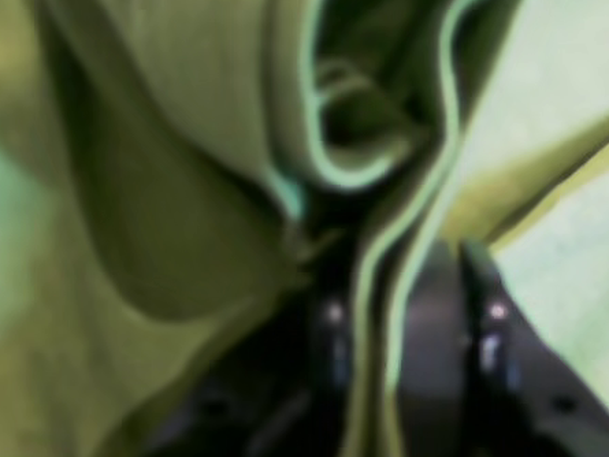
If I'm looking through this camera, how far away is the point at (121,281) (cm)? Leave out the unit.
13.0
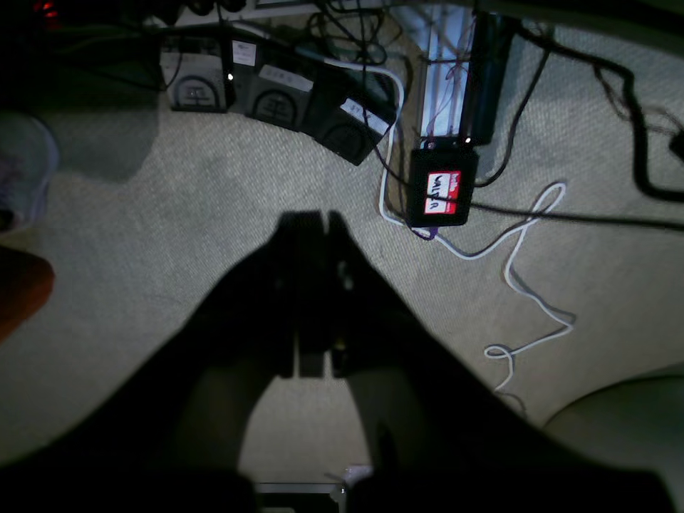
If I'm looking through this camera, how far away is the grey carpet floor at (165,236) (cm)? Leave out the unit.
51.5
